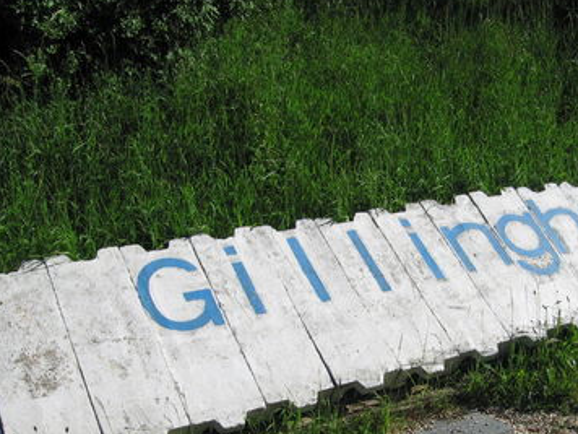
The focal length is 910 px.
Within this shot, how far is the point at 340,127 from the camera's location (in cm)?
654

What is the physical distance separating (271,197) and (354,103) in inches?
57.0

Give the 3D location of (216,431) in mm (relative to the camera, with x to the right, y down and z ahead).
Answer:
(-337, 1001, 4265)

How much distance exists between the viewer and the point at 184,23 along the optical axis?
6.38 m

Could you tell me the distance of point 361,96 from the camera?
6.95 m

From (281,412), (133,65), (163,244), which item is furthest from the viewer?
(133,65)

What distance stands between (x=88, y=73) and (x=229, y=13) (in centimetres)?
133

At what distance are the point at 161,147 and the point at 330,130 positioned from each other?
4.08 ft

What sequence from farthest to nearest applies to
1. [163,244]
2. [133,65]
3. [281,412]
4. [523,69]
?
1. [523,69]
2. [133,65]
3. [163,244]
4. [281,412]

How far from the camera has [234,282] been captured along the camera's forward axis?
4851 mm

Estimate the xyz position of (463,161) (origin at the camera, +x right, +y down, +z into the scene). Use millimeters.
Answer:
(1213, -385, 6295)

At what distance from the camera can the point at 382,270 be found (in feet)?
16.9

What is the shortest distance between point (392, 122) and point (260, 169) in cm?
128

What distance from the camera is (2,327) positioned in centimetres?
435

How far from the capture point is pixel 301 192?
577cm

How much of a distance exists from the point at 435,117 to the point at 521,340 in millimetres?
2287

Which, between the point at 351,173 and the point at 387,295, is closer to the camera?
the point at 387,295

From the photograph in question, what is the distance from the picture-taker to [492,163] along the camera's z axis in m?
6.39

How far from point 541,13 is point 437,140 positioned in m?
2.94

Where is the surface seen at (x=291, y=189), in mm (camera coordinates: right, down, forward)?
(18, -173, 5782)

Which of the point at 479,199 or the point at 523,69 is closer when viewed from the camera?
the point at 479,199

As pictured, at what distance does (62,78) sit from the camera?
613 cm

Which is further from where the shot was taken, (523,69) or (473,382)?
(523,69)
